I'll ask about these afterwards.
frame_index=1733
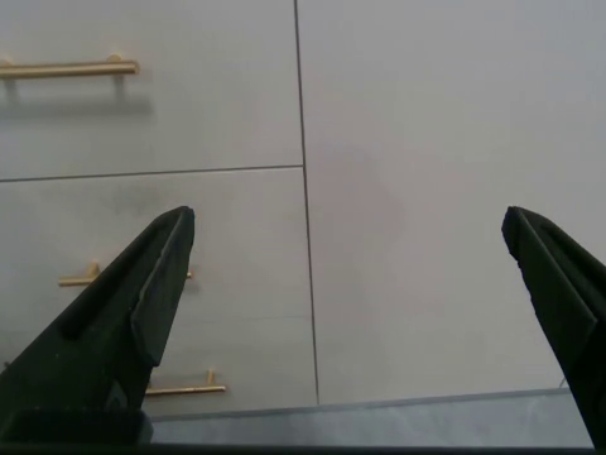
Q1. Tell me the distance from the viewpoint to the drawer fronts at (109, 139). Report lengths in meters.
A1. Estimated at 0.371 metres.

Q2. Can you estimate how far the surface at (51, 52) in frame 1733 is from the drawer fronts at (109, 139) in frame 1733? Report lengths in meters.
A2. It comes to 0.078 metres.

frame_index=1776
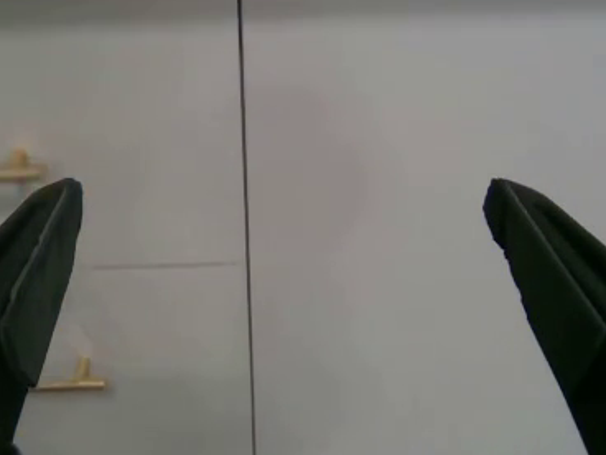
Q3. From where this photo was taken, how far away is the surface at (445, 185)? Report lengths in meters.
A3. Roughly 0.370 metres.

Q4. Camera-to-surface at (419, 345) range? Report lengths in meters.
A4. Depth: 0.489 metres.

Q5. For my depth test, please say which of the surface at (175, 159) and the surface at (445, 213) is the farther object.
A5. That would be the surface at (445, 213).

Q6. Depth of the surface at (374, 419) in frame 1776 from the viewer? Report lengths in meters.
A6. Close to 0.563 metres.

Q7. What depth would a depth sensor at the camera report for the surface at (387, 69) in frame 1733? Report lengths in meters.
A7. The camera is 0.338 metres from the surface at (387, 69) in frame 1733.

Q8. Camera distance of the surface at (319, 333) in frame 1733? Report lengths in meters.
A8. The depth is 0.543 metres.

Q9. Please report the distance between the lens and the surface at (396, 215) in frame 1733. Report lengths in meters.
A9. Depth: 0.431 metres.

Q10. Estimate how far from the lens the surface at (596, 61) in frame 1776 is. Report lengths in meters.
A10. Estimated at 0.318 metres.

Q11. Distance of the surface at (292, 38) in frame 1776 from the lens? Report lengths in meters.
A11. Estimated at 0.285 metres.

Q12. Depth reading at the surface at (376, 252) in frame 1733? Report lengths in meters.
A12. That's 0.461 metres.

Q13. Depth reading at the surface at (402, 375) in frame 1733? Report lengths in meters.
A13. It's 0.617 metres away.

